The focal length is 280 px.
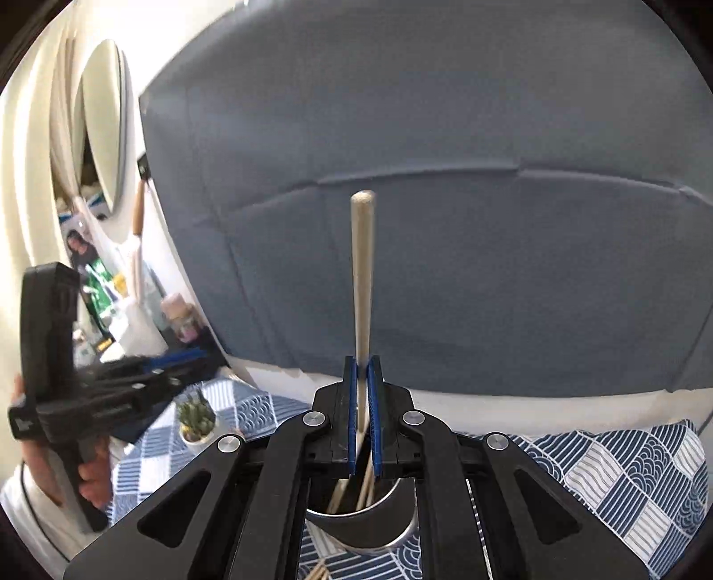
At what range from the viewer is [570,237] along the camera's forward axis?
0.660 feet

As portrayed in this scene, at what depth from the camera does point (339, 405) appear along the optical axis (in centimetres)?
8.7

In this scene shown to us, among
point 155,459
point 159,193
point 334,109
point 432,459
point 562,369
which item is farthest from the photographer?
point 159,193

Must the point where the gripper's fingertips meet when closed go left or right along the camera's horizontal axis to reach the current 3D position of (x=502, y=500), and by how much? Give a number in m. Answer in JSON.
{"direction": "right", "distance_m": 0.031}

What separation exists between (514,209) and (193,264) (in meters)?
0.524

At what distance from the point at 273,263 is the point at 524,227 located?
12.34 inches

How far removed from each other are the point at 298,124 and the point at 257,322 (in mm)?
333

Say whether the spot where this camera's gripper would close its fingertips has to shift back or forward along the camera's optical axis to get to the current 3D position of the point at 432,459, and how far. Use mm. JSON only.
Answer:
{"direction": "back", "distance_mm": 72}

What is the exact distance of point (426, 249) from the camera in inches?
10.75

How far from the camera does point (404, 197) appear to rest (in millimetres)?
254

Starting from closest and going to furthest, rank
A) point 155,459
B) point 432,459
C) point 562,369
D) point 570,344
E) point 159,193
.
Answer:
point 432,459
point 570,344
point 562,369
point 155,459
point 159,193

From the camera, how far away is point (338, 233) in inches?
11.94

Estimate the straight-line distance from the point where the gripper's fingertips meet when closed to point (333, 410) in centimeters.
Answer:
4.5

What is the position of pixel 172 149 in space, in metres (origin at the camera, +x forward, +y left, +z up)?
(0.336, 0.307, 0.248)

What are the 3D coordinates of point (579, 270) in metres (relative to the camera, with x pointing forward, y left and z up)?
(0.212, -0.230, 0.027)

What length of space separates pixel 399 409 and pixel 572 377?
1.140ft

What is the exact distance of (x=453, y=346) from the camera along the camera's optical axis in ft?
1.067

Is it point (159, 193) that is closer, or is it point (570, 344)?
point (570, 344)

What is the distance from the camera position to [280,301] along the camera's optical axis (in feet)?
1.330

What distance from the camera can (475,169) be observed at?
0.212 m

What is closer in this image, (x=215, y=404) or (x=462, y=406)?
(x=462, y=406)

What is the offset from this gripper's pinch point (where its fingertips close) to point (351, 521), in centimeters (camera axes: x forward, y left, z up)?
(0.6, 0.3, -11.0)

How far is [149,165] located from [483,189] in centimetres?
57.7

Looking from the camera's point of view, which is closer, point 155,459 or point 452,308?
point 452,308

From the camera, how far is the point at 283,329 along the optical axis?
0.439 m

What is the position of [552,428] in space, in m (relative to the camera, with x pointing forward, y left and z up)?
(0.278, -0.277, -0.185)

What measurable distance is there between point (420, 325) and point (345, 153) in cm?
21.4
